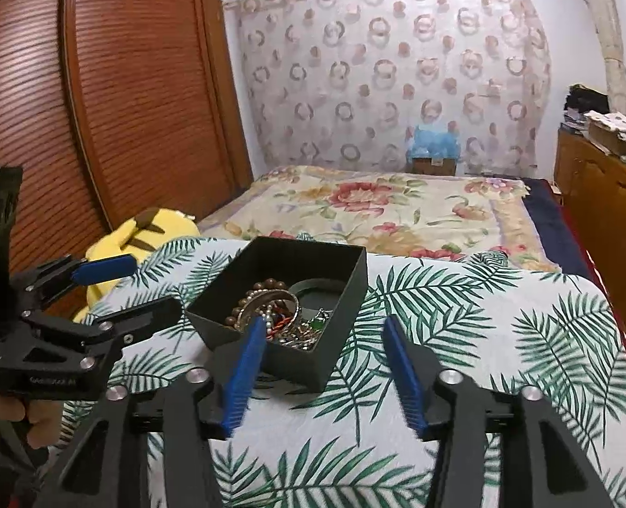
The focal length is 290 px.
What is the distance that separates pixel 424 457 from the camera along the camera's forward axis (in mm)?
147

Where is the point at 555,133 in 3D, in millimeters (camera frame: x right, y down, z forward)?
(1716, -860, 1326)

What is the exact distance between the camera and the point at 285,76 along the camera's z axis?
186.0 cm

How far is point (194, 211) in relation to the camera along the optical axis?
1184 mm

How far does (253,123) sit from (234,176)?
3.375 ft

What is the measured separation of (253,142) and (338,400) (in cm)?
235.7

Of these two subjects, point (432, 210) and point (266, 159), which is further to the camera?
point (266, 159)

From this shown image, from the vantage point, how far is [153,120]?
885 mm

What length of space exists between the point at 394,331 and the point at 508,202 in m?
1.19

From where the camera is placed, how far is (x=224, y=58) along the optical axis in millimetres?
1727

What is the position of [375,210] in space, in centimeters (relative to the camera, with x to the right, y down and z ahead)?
(23.9, -16.5, 106.2)

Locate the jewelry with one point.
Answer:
(279,314)

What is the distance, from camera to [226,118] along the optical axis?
125.5 centimetres

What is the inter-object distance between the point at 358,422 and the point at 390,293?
0.14 metres

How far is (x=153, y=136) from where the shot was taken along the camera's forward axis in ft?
2.96

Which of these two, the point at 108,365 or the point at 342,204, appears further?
the point at 342,204

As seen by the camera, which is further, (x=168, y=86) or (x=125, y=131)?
(x=168, y=86)

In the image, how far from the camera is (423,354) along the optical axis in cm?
8.8

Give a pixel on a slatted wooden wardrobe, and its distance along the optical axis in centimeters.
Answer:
[118, 92], 69.7 centimeters
